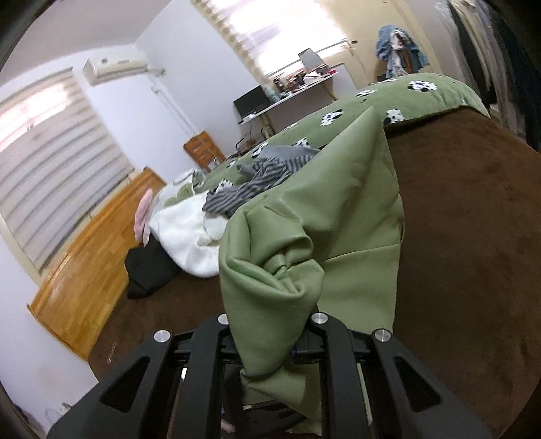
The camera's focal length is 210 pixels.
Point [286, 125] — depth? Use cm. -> Somewhere near 198 centimetres.
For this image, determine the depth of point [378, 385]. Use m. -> Roughly 0.05 metres.
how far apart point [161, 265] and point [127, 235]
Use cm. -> It comes to 64 centimetres.
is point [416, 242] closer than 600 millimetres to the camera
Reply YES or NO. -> YES.
